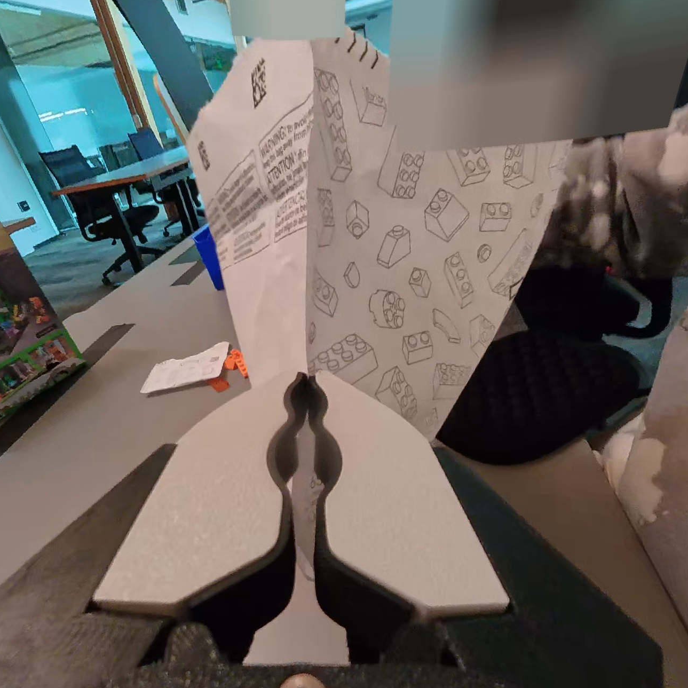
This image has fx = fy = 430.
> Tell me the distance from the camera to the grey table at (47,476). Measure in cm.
37.9 centimeters
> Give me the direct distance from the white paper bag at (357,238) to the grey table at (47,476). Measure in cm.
40.5 centimeters
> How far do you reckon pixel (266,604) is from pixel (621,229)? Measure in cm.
46.1 centimeters
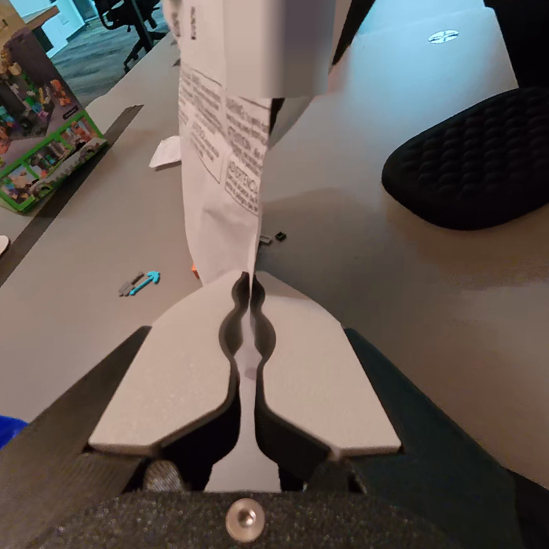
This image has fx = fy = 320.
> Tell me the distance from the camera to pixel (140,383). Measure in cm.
7.2 centimeters
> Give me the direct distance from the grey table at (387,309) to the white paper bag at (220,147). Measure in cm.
17.1 centimeters
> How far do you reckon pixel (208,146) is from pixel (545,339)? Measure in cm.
22.8 centimeters
